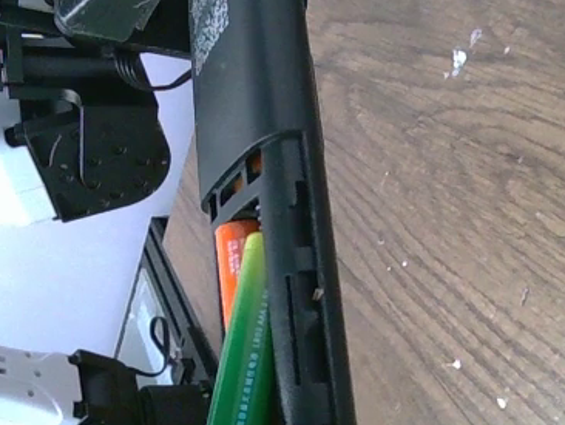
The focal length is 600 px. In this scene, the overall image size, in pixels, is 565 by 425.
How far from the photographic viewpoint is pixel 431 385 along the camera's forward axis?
324mm

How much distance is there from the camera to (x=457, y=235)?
32.2 centimetres

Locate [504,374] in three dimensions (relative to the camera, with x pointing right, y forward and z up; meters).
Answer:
(0.106, 0.284, -0.078)

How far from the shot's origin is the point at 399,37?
0.387 metres

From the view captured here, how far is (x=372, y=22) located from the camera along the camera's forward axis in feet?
1.350

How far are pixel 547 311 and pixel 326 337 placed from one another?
0.214m

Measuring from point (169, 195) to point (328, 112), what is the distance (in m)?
0.374

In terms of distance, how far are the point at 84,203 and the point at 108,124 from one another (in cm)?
4.6

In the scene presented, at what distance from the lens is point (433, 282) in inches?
13.13

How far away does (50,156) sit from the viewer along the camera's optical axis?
0.291m

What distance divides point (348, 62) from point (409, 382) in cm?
22.2

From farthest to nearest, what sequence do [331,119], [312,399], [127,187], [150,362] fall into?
[150,362] > [331,119] > [127,187] > [312,399]

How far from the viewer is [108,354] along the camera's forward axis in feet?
2.867

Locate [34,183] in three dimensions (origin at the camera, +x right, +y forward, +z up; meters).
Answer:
(-0.122, 0.295, 0.014)

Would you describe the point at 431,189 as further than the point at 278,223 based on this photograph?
Yes

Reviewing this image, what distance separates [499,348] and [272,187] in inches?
9.03

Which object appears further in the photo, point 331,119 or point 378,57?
point 331,119

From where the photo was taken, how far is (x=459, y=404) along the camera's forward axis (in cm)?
30.5

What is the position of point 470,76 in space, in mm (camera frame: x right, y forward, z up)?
(100, 330, 72)

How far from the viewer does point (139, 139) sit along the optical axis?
296 millimetres

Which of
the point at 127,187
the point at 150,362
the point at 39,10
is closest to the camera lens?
the point at 39,10

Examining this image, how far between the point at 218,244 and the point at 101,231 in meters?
0.689

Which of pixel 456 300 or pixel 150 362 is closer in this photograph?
pixel 456 300
